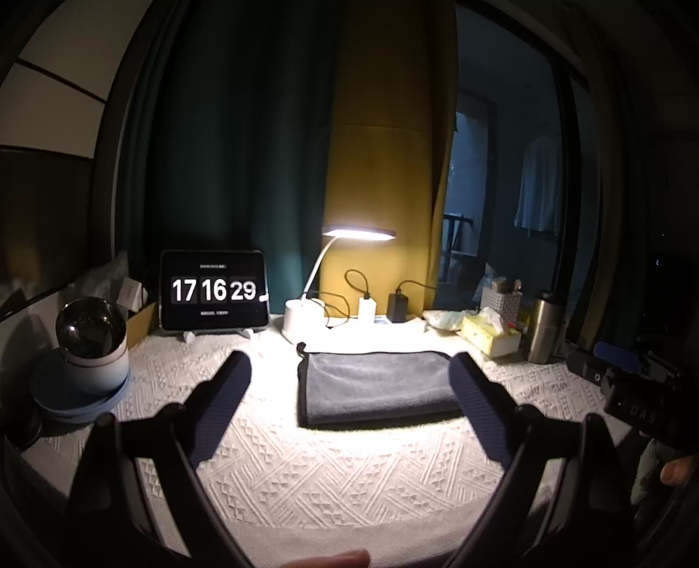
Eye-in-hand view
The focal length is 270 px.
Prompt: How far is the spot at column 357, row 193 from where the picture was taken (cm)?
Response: 59.5 cm, roughly.

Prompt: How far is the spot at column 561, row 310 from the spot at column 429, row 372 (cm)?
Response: Somewhere around 33.4 cm.

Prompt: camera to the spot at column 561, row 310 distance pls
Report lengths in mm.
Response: Maybe 445 mm.

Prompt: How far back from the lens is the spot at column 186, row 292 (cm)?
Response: I'd estimate 49.8 cm.

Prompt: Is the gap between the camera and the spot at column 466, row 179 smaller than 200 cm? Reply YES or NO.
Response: NO

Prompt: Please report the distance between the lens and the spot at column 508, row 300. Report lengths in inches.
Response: 25.5 in from the camera.

